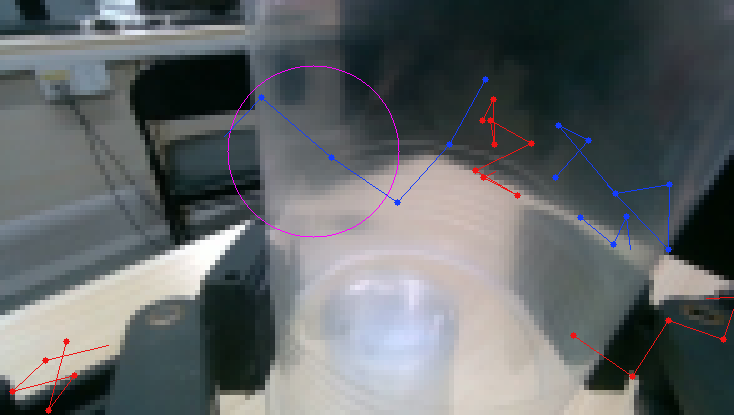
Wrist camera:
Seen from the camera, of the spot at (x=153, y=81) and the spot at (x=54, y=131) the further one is the spot at (x=54, y=131).
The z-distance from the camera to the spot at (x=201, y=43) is 49.8 in.
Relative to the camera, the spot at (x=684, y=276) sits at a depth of 16.6 in.
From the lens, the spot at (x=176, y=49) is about 48.7 in away.
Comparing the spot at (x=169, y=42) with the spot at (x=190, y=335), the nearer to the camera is the spot at (x=190, y=335).
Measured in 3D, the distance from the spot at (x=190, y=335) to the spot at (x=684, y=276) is 20.7 in.
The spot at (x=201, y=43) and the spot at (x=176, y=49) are 3.1 in apart.
